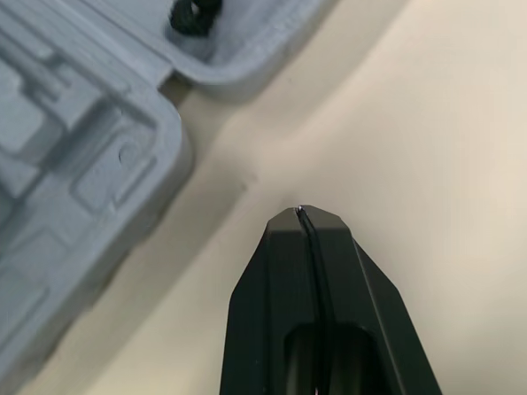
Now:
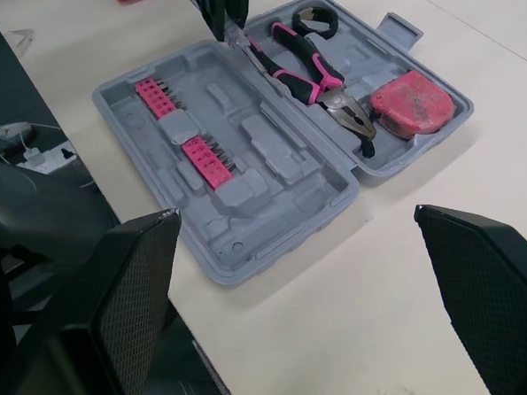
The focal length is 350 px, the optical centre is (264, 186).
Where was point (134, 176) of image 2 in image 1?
out of view
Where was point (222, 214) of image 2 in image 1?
out of view
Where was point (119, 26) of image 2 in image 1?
out of view
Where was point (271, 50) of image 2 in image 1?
out of view
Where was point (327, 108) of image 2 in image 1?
out of view
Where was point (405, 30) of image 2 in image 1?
out of view
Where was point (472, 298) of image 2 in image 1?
on the gripper
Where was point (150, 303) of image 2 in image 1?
on the gripper
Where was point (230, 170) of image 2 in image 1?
out of view
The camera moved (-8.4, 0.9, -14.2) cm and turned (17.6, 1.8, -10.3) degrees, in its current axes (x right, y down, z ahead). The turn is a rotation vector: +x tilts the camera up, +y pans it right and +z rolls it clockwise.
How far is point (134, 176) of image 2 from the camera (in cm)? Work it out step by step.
In image 1: out of view, so can't triangulate
Depth by eye ≈ 27.0 cm
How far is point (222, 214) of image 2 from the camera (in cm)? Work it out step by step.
In image 1: out of view, so can't triangulate
Depth by eye ≈ 24.2 cm
